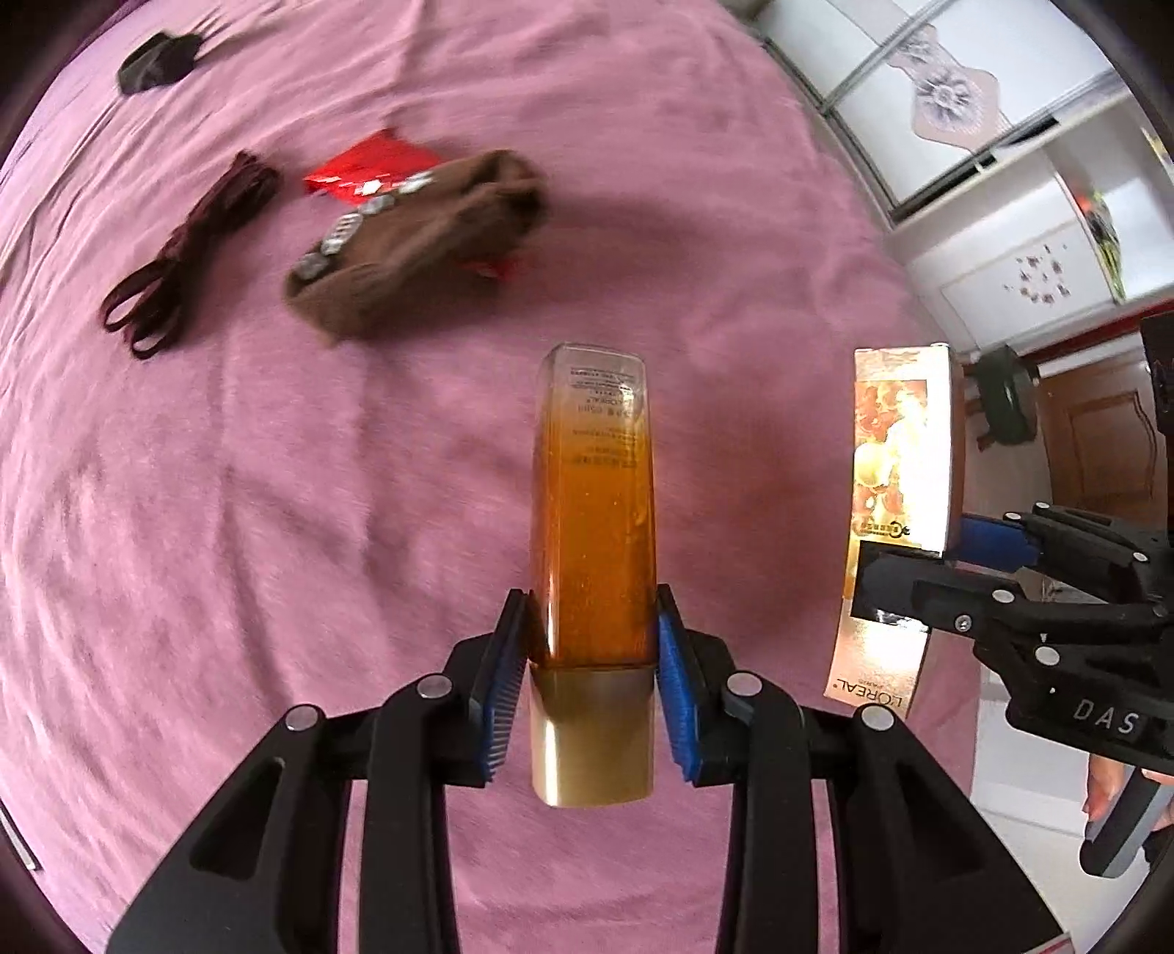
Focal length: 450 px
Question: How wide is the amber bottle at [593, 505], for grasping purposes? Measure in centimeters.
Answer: 3.0

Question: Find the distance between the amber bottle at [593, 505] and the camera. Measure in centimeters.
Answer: 10.6

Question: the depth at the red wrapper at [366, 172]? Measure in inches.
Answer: 4.9

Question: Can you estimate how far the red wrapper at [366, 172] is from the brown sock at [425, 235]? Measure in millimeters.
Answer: 58

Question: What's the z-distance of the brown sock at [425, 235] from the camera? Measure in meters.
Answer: 0.115

